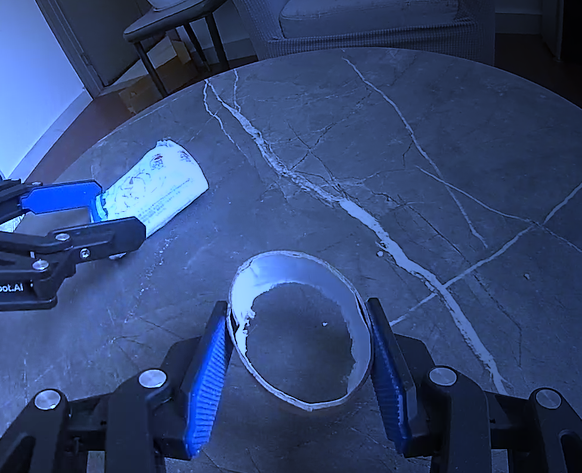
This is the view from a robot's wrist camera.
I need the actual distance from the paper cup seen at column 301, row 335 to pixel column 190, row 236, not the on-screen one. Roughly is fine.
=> approximately 9 centimeters
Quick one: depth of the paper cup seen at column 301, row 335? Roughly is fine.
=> approximately 14 centimeters
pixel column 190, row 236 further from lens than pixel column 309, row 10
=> no
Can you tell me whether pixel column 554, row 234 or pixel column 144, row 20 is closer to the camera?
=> pixel column 554, row 234
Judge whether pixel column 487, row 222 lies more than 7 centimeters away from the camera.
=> yes
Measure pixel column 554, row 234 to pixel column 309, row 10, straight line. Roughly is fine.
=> approximately 91 centimeters
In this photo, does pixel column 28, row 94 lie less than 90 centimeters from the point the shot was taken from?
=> no
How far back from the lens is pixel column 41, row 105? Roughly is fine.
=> approximately 171 centimeters
